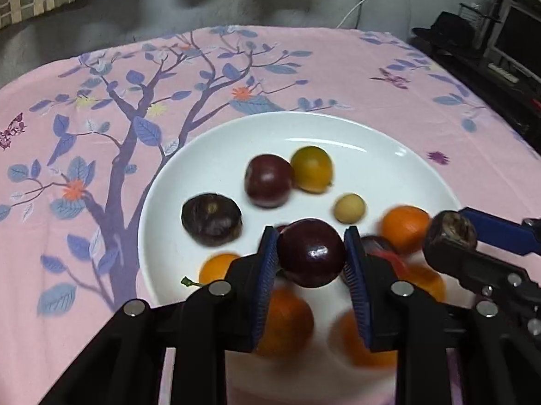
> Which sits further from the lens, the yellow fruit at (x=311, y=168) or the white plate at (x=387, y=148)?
The white plate
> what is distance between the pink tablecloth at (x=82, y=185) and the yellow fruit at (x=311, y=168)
221 mm
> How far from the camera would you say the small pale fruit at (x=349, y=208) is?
222 mm
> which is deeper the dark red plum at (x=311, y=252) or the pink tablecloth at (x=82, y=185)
The pink tablecloth
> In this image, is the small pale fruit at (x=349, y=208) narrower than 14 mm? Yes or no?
No
